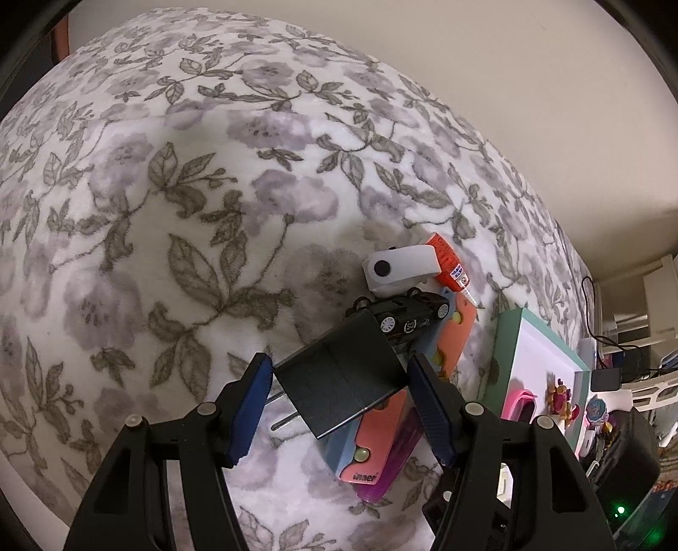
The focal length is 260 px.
estimated depth of the spot at pixel <288, 169> = 193 mm
closest to lens, the spot at pixel <395, 450> or the spot at pixel <391, 207> = The spot at pixel <395, 450>
viewer distance to the spot at pixel <283, 487> = 125 mm
